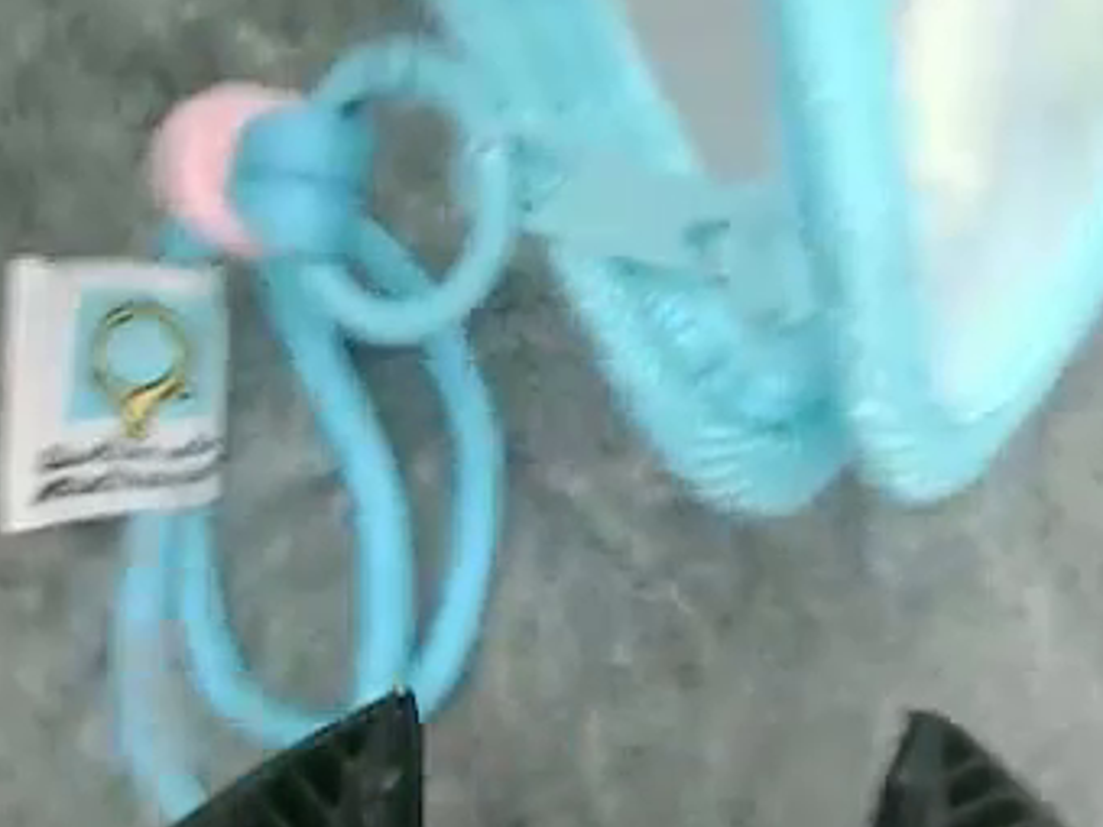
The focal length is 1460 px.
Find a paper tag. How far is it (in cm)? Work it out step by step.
Location: (115, 345)
Opposite edges: (109, 517), (118, 261)
Apparent size = sqrt((118 - 109)^2 + (517 - 261)^2) = 256 px
Actual size ≈ 3.1 cm
Depth = focal length * actual size / apparent size = 1460 * 3.1 / 256 = 17.7 cm
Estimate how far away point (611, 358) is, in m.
0.134
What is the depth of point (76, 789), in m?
0.177
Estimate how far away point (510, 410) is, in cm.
19.9
